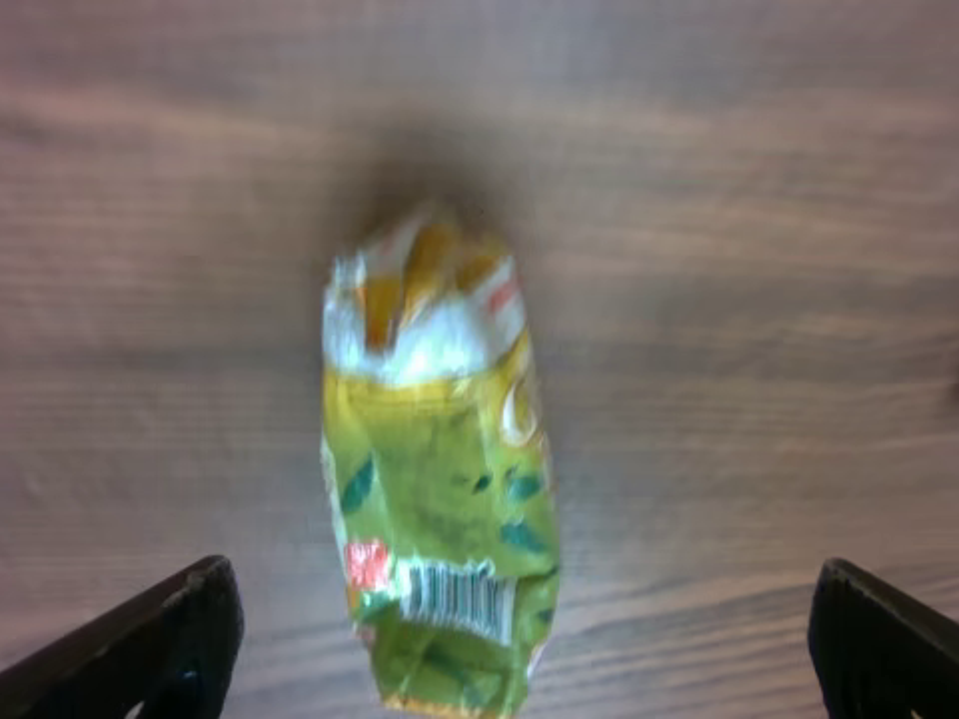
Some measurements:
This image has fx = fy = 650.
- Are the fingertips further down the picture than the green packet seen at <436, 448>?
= Yes
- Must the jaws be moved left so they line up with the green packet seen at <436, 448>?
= Yes
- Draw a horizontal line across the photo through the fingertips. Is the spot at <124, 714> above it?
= No
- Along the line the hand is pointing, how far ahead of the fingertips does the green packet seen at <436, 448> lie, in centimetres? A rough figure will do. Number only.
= 6
